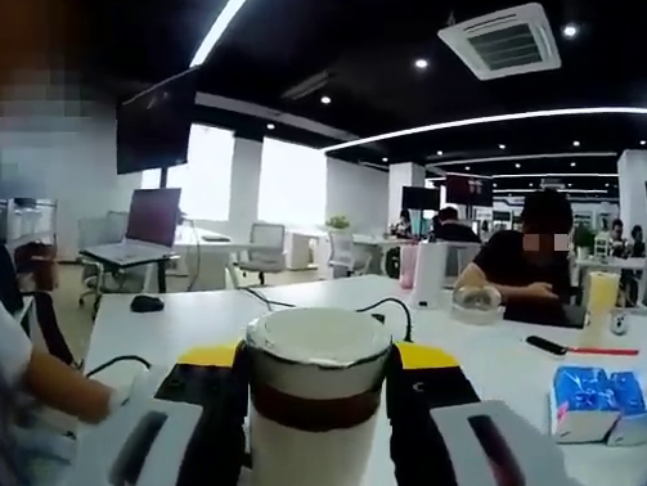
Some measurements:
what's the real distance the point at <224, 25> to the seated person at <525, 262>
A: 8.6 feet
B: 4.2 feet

A

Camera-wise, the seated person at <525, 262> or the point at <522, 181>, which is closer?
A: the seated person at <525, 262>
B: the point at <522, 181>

A

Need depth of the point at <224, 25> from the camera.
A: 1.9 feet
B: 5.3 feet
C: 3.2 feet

B

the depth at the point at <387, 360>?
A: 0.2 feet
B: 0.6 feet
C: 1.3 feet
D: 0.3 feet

D

